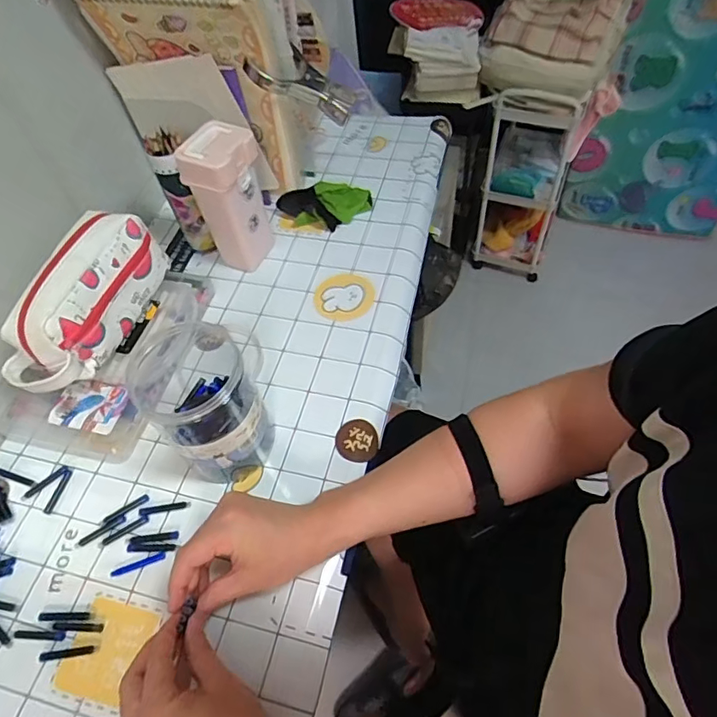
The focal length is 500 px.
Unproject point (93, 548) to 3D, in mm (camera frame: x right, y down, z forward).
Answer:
(-264, 189, 501)

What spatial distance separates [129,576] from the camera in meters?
0.485

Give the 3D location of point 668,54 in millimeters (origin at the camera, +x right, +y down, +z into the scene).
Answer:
(842, -823, 1368)

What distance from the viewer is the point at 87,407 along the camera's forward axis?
563 mm

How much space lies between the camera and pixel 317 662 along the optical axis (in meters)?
0.440

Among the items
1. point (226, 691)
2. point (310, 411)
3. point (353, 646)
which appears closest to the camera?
point (226, 691)

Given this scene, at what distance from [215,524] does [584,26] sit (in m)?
1.340

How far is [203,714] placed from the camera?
34.6cm

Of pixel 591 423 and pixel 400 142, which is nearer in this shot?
pixel 591 423

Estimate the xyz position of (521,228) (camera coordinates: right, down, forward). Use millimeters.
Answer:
(538, -429, 1665)

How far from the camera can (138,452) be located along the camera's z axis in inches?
21.78

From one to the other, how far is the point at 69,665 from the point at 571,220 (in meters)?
1.838

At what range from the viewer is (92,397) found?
1.878ft

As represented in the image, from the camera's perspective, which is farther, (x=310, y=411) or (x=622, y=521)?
(x=310, y=411)

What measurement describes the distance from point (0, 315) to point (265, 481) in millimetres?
350

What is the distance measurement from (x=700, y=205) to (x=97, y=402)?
74.47 inches

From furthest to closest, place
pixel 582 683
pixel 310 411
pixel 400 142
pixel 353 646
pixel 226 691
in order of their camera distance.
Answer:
pixel 353 646, pixel 400 142, pixel 310 411, pixel 226 691, pixel 582 683

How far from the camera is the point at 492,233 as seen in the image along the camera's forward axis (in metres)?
1.663

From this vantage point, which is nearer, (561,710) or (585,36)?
(561,710)

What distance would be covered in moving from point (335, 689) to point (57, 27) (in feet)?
3.897

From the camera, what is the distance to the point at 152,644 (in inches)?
15.51

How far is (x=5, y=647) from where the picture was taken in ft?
1.496

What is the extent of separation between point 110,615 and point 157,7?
0.622 metres
